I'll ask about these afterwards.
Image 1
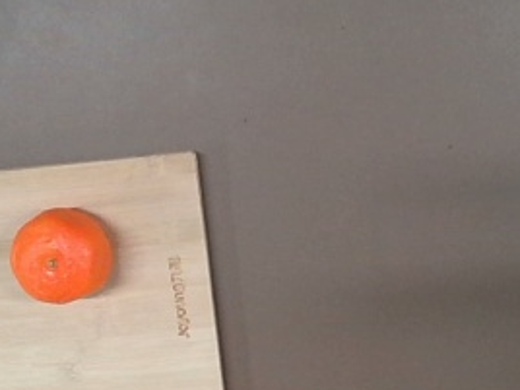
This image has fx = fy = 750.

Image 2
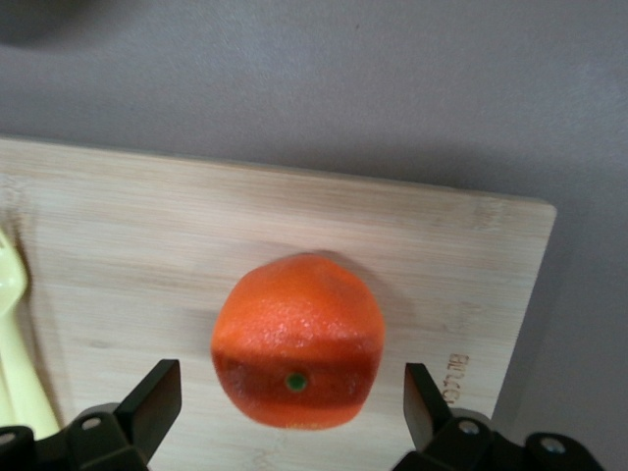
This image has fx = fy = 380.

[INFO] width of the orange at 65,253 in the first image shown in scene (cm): 7.8
